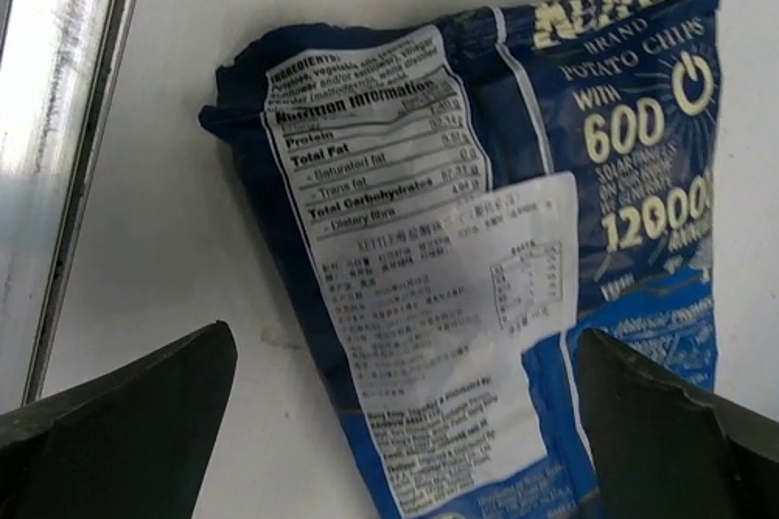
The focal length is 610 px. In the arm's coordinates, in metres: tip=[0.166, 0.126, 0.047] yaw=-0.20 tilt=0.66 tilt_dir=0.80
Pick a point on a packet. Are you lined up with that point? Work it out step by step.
Packet: pixel (405, 342)
Going straight down, the gripper lands at: (395, 329)
Offset right in the image: about 0.003 m
Offset up in the image: about -0.004 m
Image right, in the arm's axes = (cos(yaw), sin(yaw)) = (cos(-0.20), sin(-0.20)) = (0.980, -0.199)
Image up, in the arm's axes = (-sin(yaw), cos(yaw)) = (0.199, 0.980)
Move = offset right * image right + offset up * image up = 0.003 * (0.980, -0.199) + (-0.004) * (0.199, 0.980) = (0.002, -0.005) m
New position = tip + move = (0.166, 0.126) + (0.002, -0.005) = (0.168, 0.121) m
Length of the move = sqrt(0.002^2 + (-0.005)^2) = 0.005 m
Lined up (within 0.02 m)? 0.005 < 0.02, so yes
